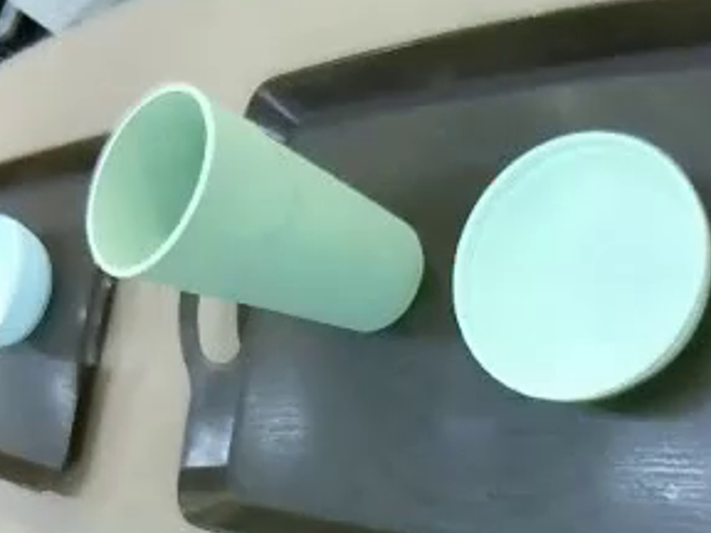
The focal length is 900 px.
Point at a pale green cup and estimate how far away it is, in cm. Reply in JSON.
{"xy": [206, 208], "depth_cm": 34.9}
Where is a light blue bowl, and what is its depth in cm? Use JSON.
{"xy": [1, 289], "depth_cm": 68.0}
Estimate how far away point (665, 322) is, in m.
0.34
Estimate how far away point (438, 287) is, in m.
0.47
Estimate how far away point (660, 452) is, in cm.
37.6
